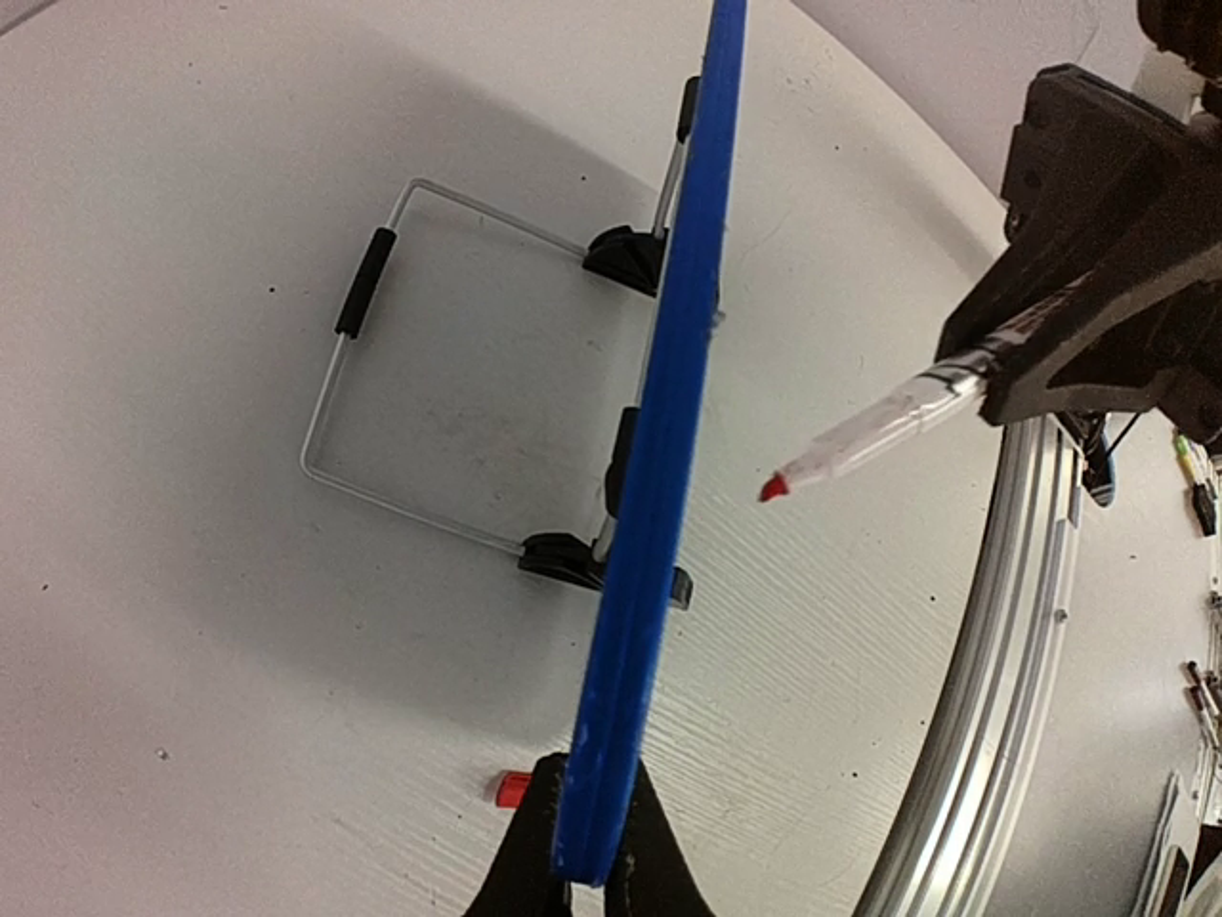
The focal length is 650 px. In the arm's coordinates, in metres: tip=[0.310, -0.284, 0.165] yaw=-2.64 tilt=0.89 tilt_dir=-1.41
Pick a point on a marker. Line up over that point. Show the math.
Marker: at (940, 392)
Going straight down, the gripper lands at: (437, 721)
Offset right in the image ≈ 0.059 m
Offset up in the image ≈ 0.066 m
Image right, in the arm's axes = (cos(yaw), sin(yaw)) = (cos(-2.64), sin(-2.64)) = (-0.877, -0.481)
Image up, in the arm's axes = (-sin(yaw), cos(yaw)) = (0.481, -0.877)
Move = offset right * image right + offset up * image up = 0.059 * (-0.877, -0.481) + 0.066 * (0.481, -0.877) = (-0.020, -0.086) m
Target = tip + move = (0.310, -0.284) + (-0.020, -0.086) = (0.290, -0.370) m
Length of the move = sqrt((-0.020)^2 + (-0.086)^2) = 0.088 m
Lined up to begin with (within 0.02 m)? 0.088 >= 0.02, so no
